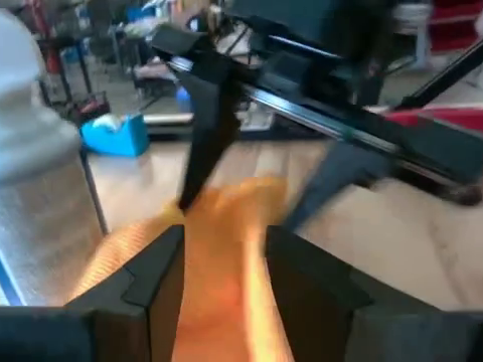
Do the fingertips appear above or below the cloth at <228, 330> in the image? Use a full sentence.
The fingertips appear above the cloth at <228, 330> in the image.
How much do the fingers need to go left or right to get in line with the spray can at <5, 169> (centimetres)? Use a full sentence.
The horizontal offset in the image from the tool tip to the spray can at <5, 169> is 8.5 cm left.
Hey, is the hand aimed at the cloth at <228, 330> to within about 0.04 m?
No
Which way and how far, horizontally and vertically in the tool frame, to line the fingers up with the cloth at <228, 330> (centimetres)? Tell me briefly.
The gripper should go 0.9 cm right and 8.2 cm down.
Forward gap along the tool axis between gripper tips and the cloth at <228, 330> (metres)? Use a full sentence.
The gripper's remaining advance to be level with the cloth at <228, 330> is 0.045 m.
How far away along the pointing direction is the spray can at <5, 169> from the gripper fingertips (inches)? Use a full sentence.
Moving straight along its axis, the tool tip reaches the level of the spray can at <5, 169> after 1.0 in.
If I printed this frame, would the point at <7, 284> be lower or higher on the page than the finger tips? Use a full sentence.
The point at <7, 284> is lower in the frame.
